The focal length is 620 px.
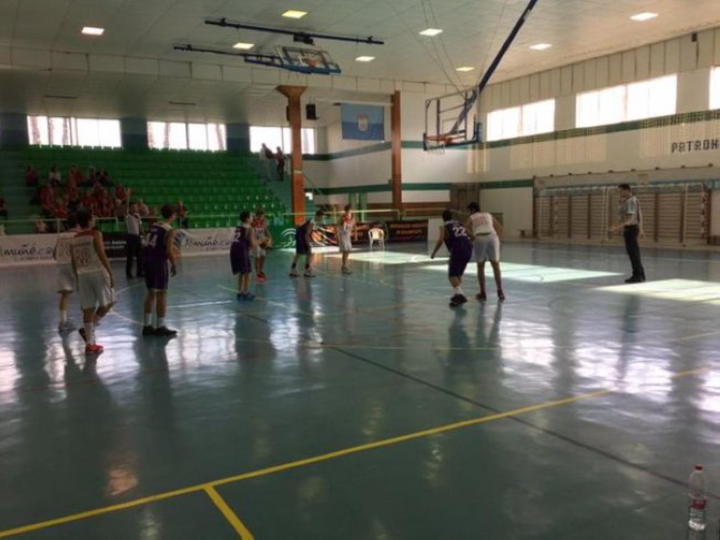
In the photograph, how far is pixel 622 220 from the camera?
1341 centimetres

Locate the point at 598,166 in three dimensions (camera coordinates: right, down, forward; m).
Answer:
(10.22, -4.43, 26.64)

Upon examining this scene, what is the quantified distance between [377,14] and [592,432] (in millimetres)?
17527

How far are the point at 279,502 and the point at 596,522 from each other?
1.79 m

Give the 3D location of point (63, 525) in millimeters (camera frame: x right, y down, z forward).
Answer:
(-1662, 1430, 3481)

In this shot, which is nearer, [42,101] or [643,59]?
[643,59]

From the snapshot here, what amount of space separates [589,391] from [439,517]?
9.32 feet

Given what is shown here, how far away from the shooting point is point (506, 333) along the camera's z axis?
842cm

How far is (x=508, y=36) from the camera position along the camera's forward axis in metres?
21.6

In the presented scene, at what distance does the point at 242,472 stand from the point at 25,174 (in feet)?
91.7

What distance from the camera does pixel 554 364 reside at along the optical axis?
22.2ft

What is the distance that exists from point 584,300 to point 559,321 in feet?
7.08

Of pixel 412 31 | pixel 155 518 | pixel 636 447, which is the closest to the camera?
pixel 155 518

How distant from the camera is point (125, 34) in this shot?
21.1m

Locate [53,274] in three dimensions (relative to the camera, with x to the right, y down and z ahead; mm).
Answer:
(-8885, 125, 17984)

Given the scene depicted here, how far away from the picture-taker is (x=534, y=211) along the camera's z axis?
2975cm

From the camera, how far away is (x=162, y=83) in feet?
87.0

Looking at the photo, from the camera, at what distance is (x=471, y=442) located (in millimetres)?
4547

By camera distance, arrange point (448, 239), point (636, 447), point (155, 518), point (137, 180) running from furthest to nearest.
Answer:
point (137, 180), point (448, 239), point (636, 447), point (155, 518)

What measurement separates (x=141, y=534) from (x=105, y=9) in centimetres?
1840

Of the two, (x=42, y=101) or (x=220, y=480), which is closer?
(x=220, y=480)

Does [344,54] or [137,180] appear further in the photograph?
[137,180]

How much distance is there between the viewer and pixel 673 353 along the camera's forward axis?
7133 millimetres
